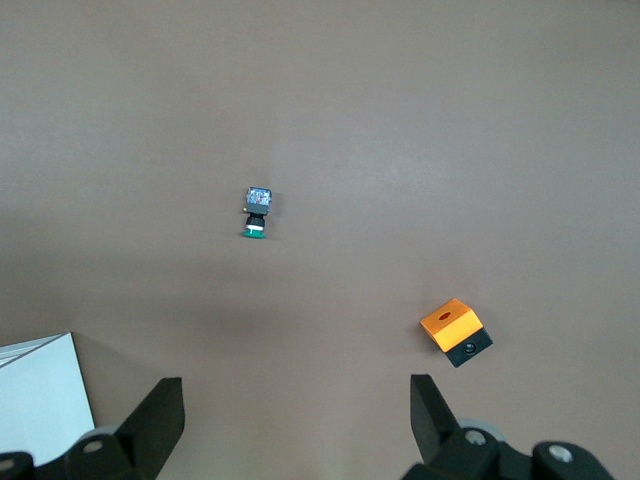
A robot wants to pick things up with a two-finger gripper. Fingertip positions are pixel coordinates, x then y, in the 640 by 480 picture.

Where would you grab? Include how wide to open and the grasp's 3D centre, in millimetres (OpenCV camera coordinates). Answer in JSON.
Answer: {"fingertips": [[240, 210], [275, 216]], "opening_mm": 56, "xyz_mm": [-104, -46, 628]}

